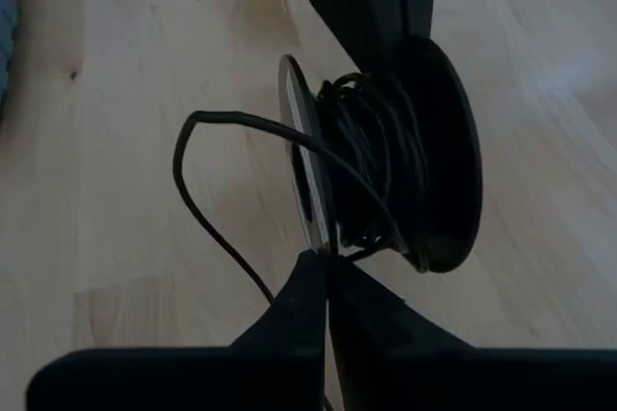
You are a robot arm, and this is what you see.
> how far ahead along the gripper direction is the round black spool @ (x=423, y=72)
0.7 centimeters.
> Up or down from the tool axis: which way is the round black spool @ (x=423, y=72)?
Up.
